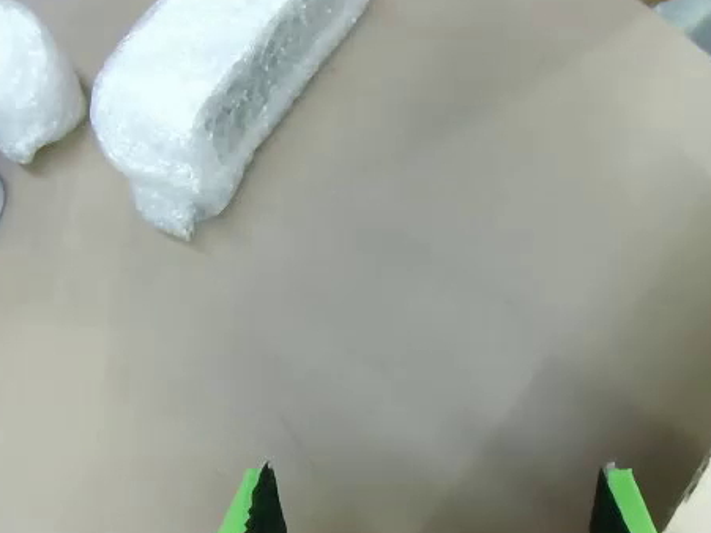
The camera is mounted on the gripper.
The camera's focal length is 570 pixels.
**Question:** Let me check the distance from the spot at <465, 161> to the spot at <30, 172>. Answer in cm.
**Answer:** 23.0 centimetres

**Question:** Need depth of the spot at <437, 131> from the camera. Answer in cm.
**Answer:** 28.0 centimetres

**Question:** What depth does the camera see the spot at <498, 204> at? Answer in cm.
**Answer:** 27.1 centimetres

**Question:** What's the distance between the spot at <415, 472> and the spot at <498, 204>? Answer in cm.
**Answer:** 13.2 centimetres

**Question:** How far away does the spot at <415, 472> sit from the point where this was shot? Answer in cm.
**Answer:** 23.9 centimetres

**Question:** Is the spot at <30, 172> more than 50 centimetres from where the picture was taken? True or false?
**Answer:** false

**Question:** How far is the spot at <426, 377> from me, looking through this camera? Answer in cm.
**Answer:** 25.0 centimetres

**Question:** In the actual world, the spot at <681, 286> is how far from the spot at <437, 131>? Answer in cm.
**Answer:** 14.9 centimetres

